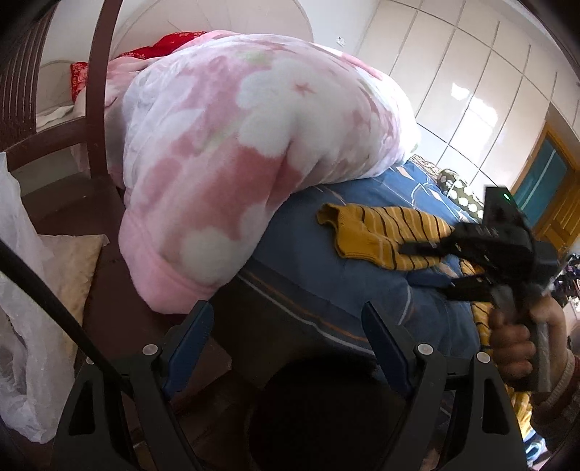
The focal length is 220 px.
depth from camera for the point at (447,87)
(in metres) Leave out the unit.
1.330
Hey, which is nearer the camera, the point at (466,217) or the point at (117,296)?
point at (117,296)
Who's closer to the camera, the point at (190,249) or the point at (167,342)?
point at (167,342)
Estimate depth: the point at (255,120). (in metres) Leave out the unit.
0.142
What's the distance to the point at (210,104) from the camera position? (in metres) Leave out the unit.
0.152
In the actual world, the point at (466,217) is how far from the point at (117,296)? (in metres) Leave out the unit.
0.915
